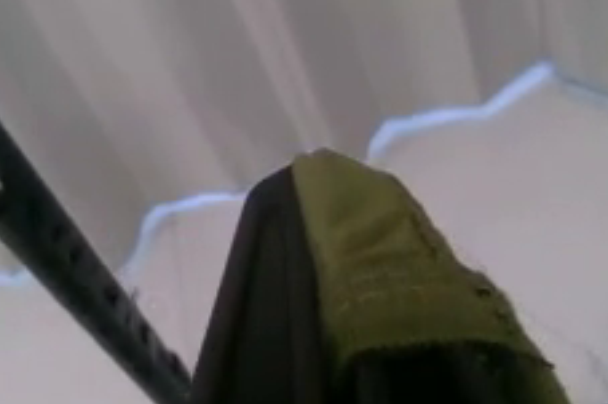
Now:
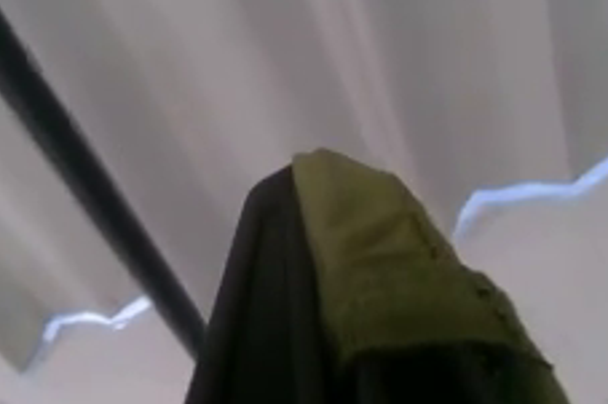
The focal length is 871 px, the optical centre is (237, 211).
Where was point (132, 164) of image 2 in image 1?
[15, 93]
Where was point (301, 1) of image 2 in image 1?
out of view
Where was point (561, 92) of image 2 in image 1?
[459, 0]
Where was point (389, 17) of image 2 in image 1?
out of view
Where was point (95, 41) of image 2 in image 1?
out of view
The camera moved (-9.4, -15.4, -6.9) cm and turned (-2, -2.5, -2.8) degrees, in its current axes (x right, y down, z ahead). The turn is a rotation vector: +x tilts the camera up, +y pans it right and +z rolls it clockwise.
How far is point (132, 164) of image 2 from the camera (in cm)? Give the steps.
In image 1: (15, 93)
Lens distortion: small
Corrected for the turn = (15, 93) rotated by (2, 2.5, 2.8) degrees = (61, 53)
Shift in y = 53 - 164 = -111 px
Pixels from centre = 53 - 211 = -158 px
Depth = (focal length · move down - pixels from centre · move ahead) / shift = (871 · (-15.4) - (-158) · (-6.9)) / (-111) = (-13413.4 - 1090.2) / (-111) = -14503.6 / (-111) = 130.7 cm
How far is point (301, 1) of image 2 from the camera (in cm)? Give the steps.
In image 1: out of view, so can't triangulate
Estimated depth ≈ 114.6 cm
